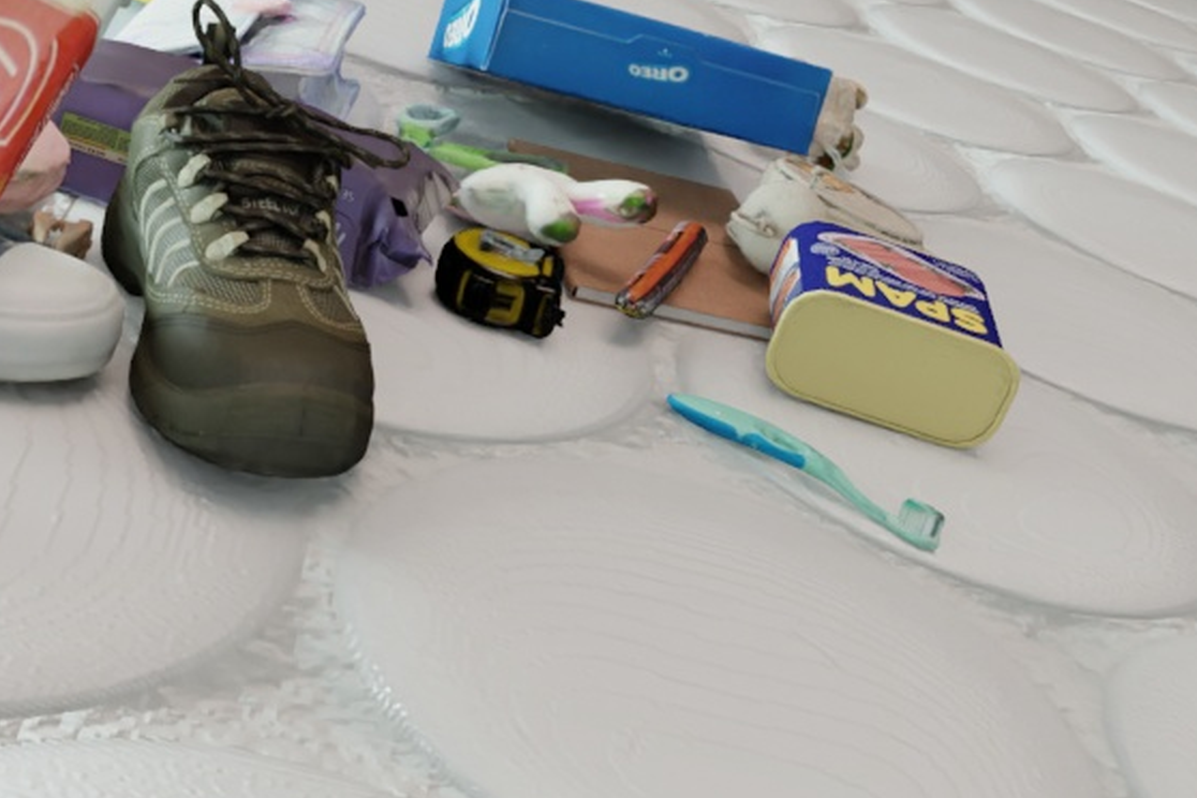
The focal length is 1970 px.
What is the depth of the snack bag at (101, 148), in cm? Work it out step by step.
Endpoints: (59, 106), (429, 222)
Actual size ≈ 18.3 cm
Size in pixels = √((429 − 59)² + (222 − 106)²) = 388 px
Distance from the camera = focal length × actual size ÷ size in pixels = 1970 × 18.3 ÷ 388 = 92.9 cm
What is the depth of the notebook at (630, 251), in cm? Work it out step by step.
Endpoints: (510, 142), (767, 335)
Actual size ≈ 17.6 cm
Size in pixels = √((767 − 510)² + (335 − 142)²) = 321 px
Distance from the camera = focal length × actual size ÷ size in pixels = 1970 × 17.6 ÷ 321 = 108.0 cm
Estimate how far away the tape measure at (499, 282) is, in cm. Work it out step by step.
Endpoints: (435, 263), (563, 301)
Actual size ≈ 6.2 cm
Size in pixels = √((563 − 435)² + (301 − 263)²) = 134 px
Distance from the camera = focal length × actual size ÷ size in pixels = 1970 × 6.2 ÷ 134 = 91.1 cm
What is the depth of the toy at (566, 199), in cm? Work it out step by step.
Endpoints: (455, 189), (646, 220)
Actual size ≈ 9.7 cm
Size in pixels = √((646 − 455)² + (220 − 189)²) = 193 px
Distance from the camera = focal length × actual size ÷ size in pixels = 1970 × 9.7 ÷ 193 = 99.0 cm
